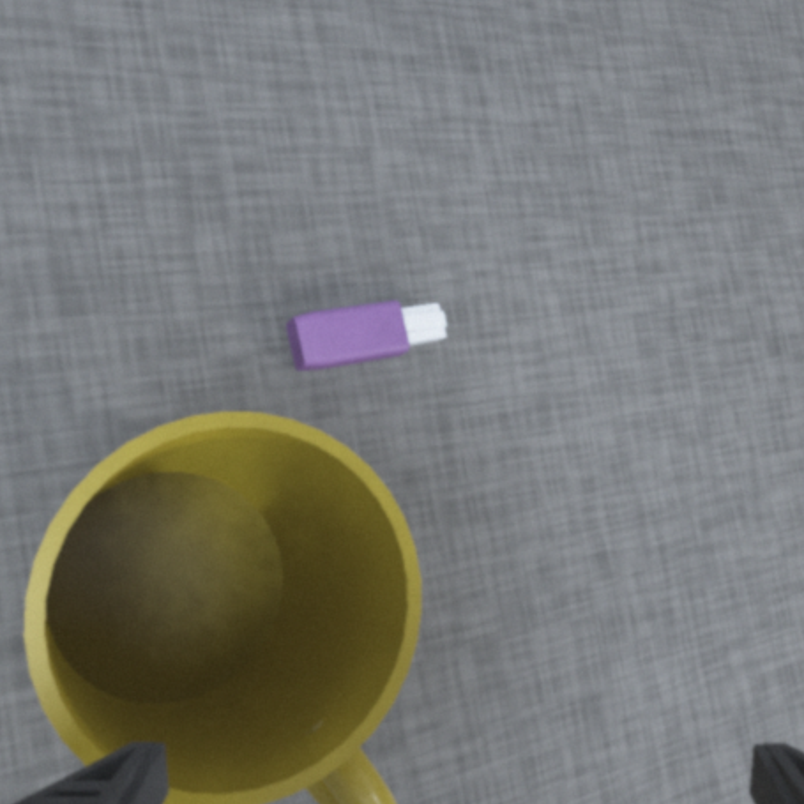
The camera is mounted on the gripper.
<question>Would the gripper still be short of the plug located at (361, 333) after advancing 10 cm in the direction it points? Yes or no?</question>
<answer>Yes.</answer>
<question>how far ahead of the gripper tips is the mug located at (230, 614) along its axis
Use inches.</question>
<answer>5.4 in.</answer>
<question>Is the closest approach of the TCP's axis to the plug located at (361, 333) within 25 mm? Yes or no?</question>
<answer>No.</answer>
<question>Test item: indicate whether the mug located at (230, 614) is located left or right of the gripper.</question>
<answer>Left.</answer>
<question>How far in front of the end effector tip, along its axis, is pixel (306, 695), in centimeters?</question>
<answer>8.0 cm.</answer>
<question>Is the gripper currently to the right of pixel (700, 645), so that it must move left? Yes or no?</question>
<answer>No.</answer>
